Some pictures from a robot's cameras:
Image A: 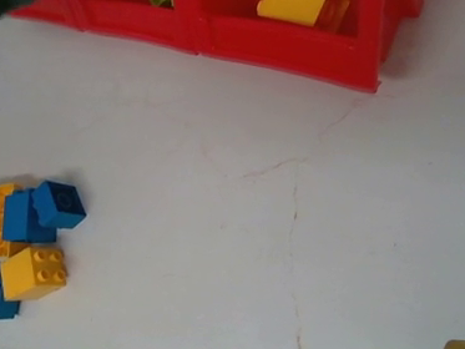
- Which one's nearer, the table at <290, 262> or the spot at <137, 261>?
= table at <290, 262>
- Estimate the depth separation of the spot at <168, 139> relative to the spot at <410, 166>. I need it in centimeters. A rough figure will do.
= 9
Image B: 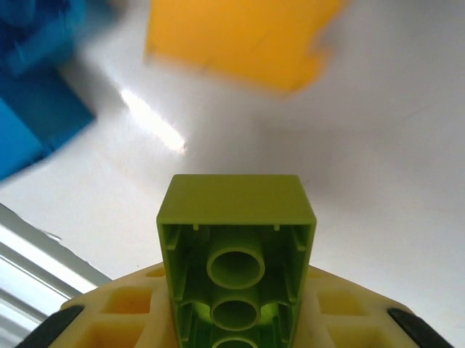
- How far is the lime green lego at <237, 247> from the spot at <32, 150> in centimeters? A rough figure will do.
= 7
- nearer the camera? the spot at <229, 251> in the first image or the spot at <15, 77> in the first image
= spot at <229, 251> in the first image
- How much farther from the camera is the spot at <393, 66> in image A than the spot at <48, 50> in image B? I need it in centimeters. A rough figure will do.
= 21
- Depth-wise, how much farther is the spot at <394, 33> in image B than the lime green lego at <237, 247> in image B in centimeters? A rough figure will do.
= 3
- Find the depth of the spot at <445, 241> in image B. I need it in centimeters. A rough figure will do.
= 12
